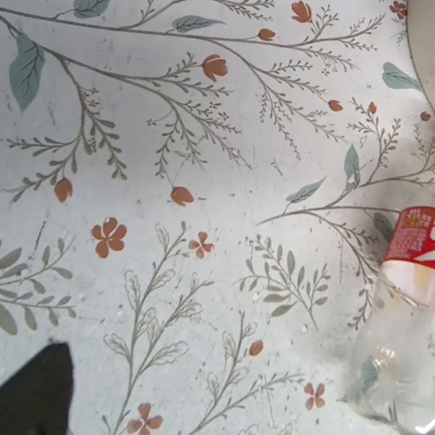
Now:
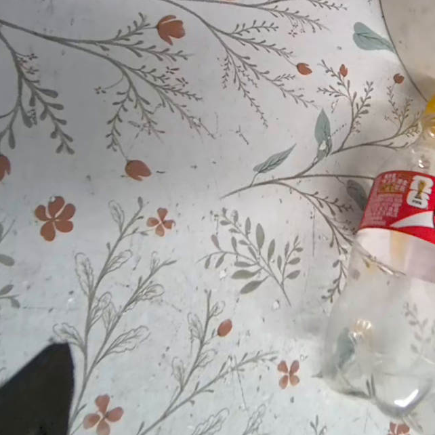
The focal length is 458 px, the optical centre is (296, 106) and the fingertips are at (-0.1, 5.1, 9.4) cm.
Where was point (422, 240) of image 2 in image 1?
out of view
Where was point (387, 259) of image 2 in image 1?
[411, 290]
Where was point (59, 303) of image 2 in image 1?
[109, 315]
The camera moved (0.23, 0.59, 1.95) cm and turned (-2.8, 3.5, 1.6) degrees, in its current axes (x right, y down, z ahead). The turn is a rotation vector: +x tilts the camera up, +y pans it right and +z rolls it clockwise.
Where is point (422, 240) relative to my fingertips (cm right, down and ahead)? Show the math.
In image 1: out of view, so can't triangulate
Depth ≈ 20.9 cm
Right of the camera ≈ 5.7 cm
Down from the camera ≈ 5.7 cm
Offset = (right, down, depth) − fingertips = (5.7, 5.7, 20.9) − (-0.1, 5.1, 9.4) = (5.8, 0.6, 11.5) cm
If I closed now, would that point be between the fingertips? no
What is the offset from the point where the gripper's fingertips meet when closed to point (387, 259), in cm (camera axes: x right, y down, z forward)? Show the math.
In image 1: (411, 290)
Lens distortion: small
With the camera's turn undone = (411, 290) rotated by (2.8, -3.5, -1.6) degrees = (385, 259)
Disparity in x = 385 − 387 = -2 px, too small to triangulate
Depth ≈ 21.6 cm
Right of the camera ≈ 4.3 cm
Down from the camera ≈ 6.7 cm
Offset = (right, down, depth) − fingertips = (4.3, 6.7, 21.6) − (-0.1, 5.1, 9.4) = (4.4, 1.6, 12.2) cm
If I closed now, would that point be between the fingertips? no
